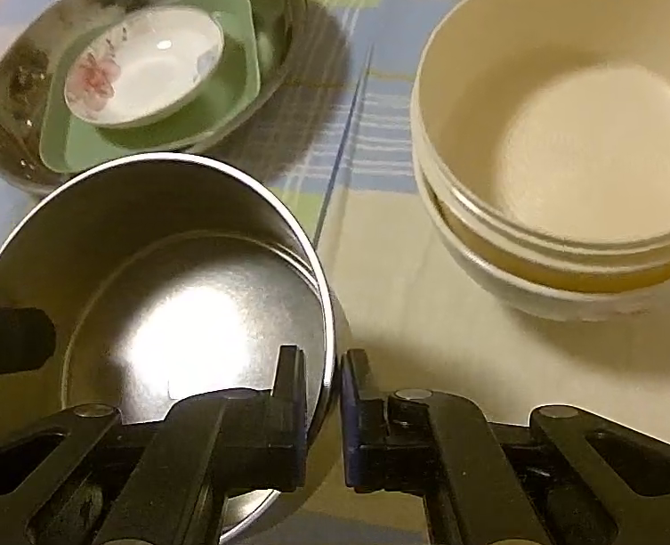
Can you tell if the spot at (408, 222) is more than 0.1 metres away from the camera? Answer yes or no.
yes
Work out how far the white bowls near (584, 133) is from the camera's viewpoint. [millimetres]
About 243 millimetres.
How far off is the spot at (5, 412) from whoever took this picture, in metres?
0.167 metres from the camera.
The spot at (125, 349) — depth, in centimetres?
Estimated at 19.2 centimetres.
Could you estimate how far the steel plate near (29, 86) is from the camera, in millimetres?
Estimated at 388 millimetres.
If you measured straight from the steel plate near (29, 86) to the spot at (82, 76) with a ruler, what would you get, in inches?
Estimated: 1.6 inches.
